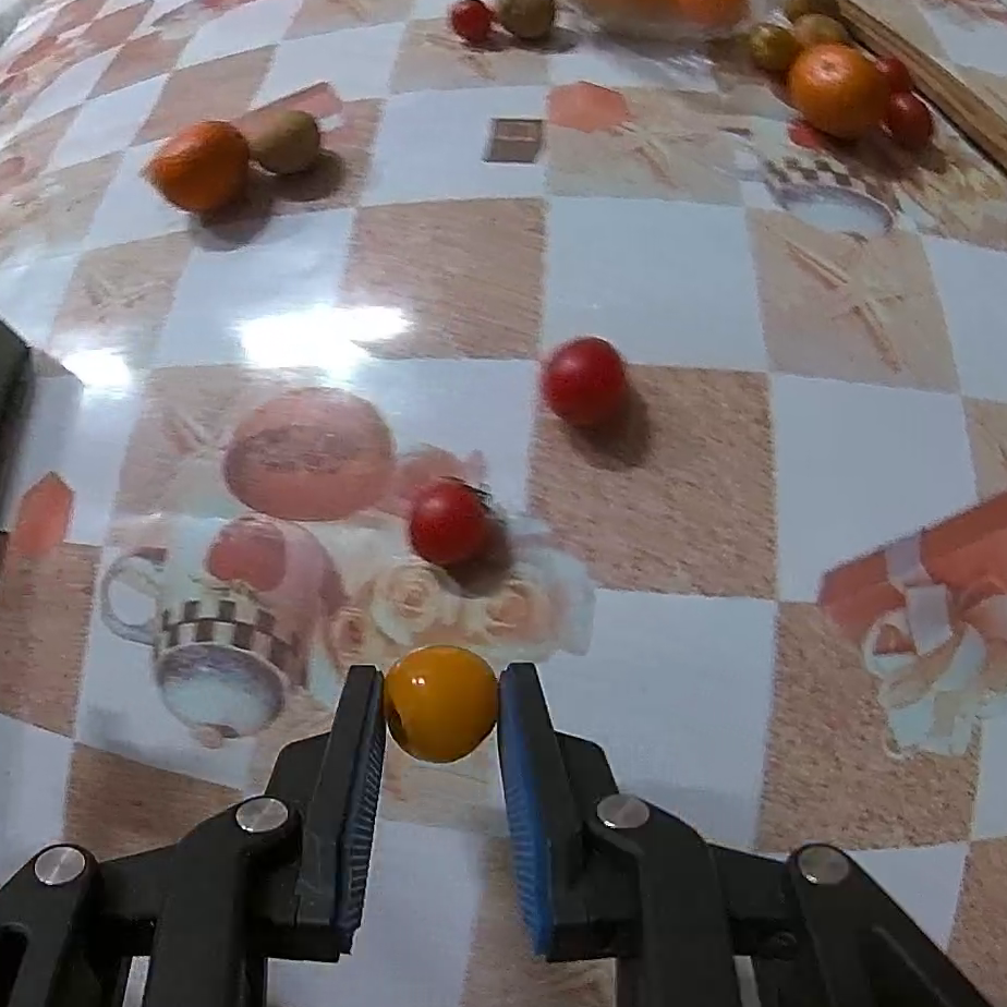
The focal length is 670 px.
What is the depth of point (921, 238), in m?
0.170
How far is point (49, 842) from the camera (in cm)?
17.7
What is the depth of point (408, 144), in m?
0.222
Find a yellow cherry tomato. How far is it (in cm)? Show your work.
Location: (440, 704)
Opposite edges: (439, 644), (444, 763)
Span in the image = √((444 - 439)² + (763 - 644)²) = 119 px
Physical span ≈ 2.1 cm
Depth = focal length · physical span / span in the image = 670 · 2.1 / 119 = 11.8 cm
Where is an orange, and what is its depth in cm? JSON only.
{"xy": [838, 88], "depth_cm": 16.5}
